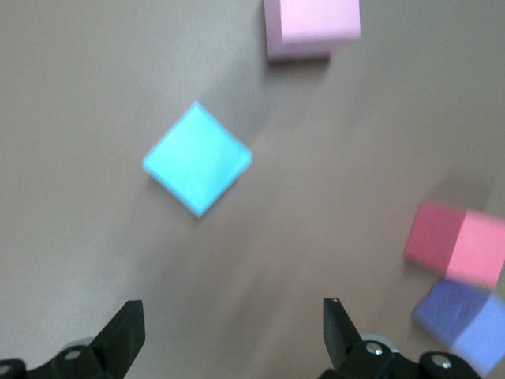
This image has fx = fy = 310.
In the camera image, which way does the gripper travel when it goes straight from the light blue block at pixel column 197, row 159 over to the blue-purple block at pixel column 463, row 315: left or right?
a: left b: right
b

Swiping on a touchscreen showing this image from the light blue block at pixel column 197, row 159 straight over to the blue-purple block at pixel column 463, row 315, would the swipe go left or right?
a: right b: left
a

